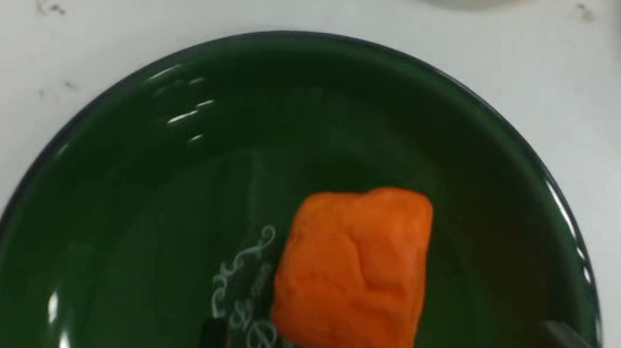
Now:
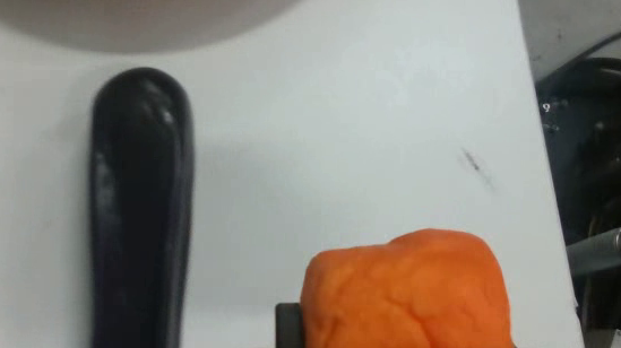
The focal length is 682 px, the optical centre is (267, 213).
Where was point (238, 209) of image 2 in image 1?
out of view
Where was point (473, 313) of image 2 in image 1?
moved
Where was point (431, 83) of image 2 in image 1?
out of view
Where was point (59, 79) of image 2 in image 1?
out of view
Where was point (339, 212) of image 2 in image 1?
out of view
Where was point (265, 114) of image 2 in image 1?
out of view
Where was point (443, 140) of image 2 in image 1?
out of view
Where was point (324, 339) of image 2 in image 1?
moved
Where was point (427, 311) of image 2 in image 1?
moved
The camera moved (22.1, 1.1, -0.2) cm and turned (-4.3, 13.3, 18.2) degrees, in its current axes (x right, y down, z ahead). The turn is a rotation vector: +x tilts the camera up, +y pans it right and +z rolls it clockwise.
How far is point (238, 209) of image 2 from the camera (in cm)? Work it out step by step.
Same point in image 1: out of view, so can't triangulate
Depth ≈ 29.4 cm
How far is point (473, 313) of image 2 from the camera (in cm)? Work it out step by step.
Same point in image 1: it moved, so can't triangulate
Depth ≈ 13.8 cm
